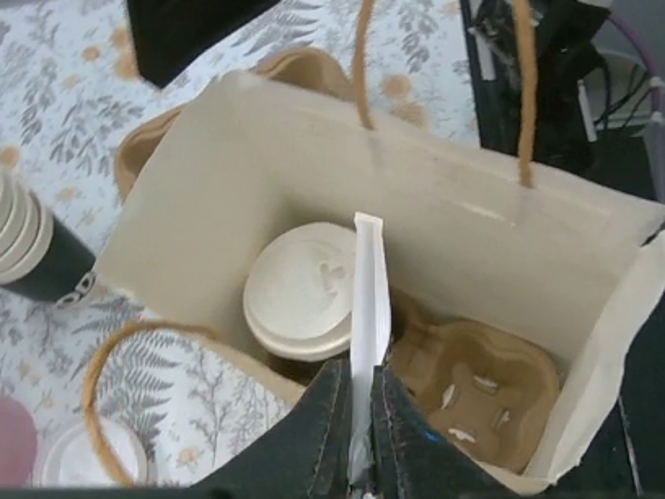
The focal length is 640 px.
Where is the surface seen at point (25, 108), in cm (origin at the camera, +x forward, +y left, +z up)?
(70.5, 32.4, 14.7)

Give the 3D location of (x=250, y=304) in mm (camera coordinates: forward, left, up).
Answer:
(390, 50, -34)

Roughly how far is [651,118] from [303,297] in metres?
0.370

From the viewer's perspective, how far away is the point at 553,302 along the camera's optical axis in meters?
0.364

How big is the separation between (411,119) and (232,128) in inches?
11.87

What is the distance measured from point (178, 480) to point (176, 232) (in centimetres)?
26.9

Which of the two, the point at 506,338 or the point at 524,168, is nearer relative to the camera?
the point at 524,168

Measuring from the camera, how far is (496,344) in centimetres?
45.7

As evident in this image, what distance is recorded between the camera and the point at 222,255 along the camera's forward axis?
372 millimetres

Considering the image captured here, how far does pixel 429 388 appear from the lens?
464mm

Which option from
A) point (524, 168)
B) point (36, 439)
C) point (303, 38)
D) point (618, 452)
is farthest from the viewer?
point (303, 38)

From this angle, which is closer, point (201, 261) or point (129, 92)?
point (201, 261)

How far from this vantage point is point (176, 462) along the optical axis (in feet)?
1.690

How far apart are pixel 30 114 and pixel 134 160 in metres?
0.201

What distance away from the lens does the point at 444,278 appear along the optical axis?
1.376 feet

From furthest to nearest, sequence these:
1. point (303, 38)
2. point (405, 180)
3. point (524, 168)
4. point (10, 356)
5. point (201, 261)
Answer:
point (303, 38)
point (10, 356)
point (201, 261)
point (405, 180)
point (524, 168)

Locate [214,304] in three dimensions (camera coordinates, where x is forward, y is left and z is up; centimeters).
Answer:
(37.3, 6.8, -3.2)

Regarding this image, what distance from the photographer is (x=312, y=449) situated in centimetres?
9.2

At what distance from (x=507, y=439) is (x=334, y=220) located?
8.25 inches

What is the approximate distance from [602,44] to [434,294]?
323 mm

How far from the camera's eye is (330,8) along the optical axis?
0.678 meters

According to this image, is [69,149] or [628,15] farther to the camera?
[69,149]

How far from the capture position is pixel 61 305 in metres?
0.577
